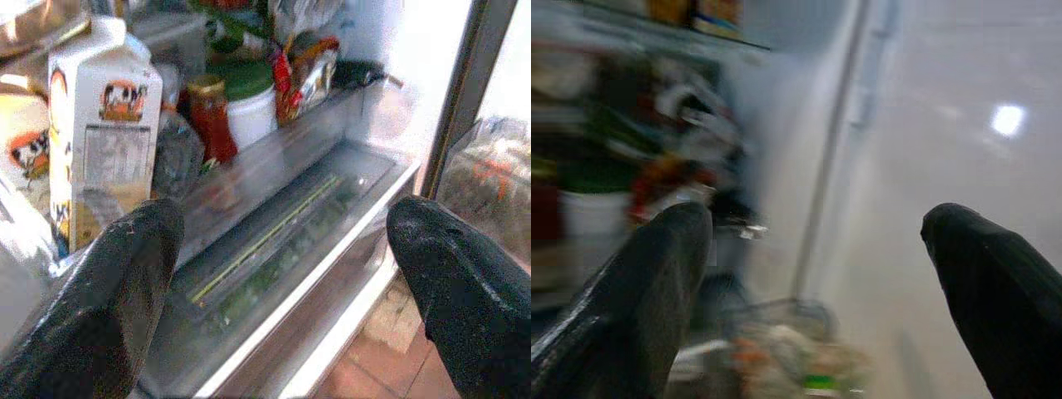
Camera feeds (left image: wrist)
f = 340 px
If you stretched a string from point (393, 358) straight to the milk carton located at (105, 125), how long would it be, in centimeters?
approx. 68.7 cm
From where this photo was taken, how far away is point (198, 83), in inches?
approx. 13.5 in
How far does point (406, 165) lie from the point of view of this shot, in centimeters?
approx. 53.7 cm
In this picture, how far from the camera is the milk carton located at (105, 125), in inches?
approx. 10.5 in
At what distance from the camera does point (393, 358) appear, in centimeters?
approx. 69.0 cm
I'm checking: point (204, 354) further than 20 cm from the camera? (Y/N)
Y
